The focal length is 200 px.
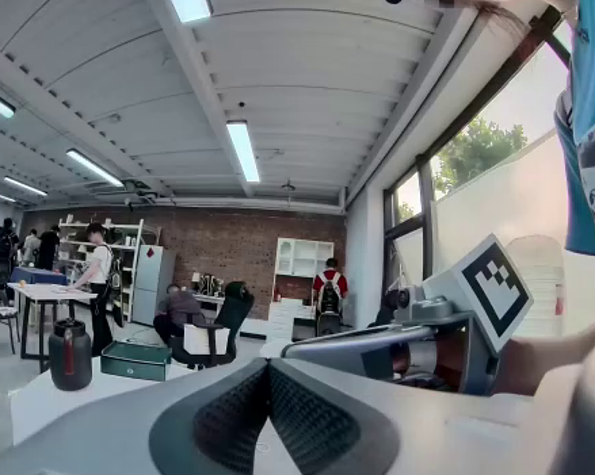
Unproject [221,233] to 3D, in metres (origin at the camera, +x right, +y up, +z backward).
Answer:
(-1.483, 0.100, -3.857)

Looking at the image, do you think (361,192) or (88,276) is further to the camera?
(361,192)

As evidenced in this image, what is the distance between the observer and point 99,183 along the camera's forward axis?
313.2cm

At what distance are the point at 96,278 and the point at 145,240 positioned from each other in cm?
245.8

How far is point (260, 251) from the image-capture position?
3.842m

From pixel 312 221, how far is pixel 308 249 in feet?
2.080

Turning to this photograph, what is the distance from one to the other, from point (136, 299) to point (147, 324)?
19.55 inches

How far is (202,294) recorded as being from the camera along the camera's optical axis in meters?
3.231

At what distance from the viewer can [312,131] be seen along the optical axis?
2403 mm

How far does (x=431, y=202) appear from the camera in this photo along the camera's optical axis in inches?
77.59

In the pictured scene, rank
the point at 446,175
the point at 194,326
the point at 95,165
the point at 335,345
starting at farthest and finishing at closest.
1. the point at 95,165
2. the point at 446,175
3. the point at 194,326
4. the point at 335,345

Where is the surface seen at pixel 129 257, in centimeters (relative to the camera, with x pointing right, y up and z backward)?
(-347.6, -34.8, -340.8)

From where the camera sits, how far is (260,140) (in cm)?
255.6

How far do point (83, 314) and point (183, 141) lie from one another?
350.4 centimetres

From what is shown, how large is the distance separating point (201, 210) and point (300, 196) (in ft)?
6.716

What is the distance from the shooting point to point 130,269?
10.034 ft

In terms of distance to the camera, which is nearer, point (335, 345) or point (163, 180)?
point (335, 345)

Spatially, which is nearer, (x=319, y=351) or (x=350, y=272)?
(x=319, y=351)

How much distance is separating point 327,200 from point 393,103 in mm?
2455

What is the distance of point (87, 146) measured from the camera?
191.2 centimetres

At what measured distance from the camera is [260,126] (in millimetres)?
2311

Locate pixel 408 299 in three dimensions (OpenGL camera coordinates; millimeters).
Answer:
(104, -55, -176)

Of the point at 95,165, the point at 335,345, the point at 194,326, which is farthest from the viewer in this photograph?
the point at 95,165
